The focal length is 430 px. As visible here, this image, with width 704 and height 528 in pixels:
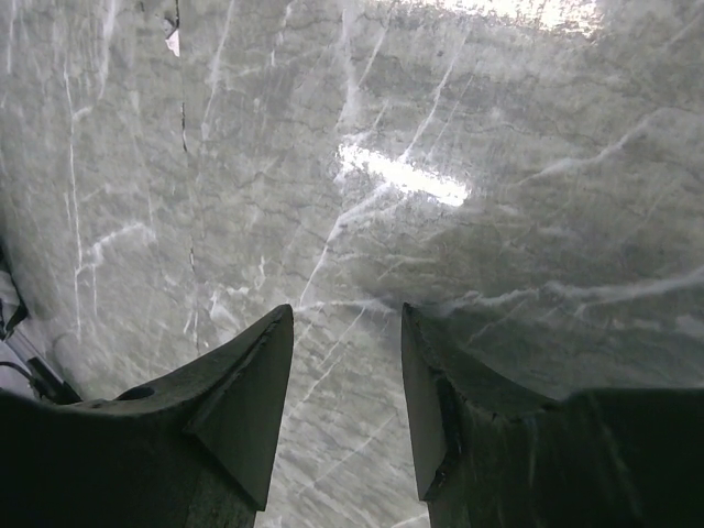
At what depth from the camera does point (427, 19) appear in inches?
4.44

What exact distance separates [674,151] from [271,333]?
0.340ft

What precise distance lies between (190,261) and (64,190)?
14.8 centimetres

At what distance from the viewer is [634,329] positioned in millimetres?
110

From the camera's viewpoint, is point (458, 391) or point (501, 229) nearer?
point (458, 391)

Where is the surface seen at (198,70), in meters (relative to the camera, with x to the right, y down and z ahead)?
(-0.066, -0.077, 0.173)

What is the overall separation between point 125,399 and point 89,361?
42.3 centimetres

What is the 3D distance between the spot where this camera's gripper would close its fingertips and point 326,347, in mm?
44

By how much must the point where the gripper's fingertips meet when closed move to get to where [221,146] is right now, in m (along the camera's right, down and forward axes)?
(-0.053, -0.067, 0.033)

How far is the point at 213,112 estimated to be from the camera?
17.7cm

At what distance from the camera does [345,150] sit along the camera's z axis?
144 mm

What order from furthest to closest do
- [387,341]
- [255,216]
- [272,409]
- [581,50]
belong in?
[255,216], [387,341], [272,409], [581,50]

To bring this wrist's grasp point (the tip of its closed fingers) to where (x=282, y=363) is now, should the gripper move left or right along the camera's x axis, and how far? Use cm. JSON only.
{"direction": "left", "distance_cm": 1.8}

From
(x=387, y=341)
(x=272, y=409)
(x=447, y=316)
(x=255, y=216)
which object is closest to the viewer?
(x=272, y=409)

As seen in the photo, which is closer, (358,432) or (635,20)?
(635,20)

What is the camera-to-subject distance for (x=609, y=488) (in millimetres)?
31

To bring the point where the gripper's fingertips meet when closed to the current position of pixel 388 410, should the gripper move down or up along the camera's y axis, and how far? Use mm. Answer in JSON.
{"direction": "down", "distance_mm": 43}

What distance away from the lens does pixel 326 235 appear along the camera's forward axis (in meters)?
0.16

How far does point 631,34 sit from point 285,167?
4.47 inches

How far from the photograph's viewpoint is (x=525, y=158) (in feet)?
0.36

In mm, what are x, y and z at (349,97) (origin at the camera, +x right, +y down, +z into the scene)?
(-4, -52, 136)

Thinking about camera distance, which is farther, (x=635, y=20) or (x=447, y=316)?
(x=447, y=316)

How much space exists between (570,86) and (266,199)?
0.386 feet

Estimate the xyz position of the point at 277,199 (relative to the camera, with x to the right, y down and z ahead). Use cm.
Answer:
(-3.3, -2.5, 17.2)

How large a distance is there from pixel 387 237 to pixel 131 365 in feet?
0.97

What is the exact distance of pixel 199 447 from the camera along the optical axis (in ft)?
0.22

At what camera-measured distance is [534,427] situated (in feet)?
0.14
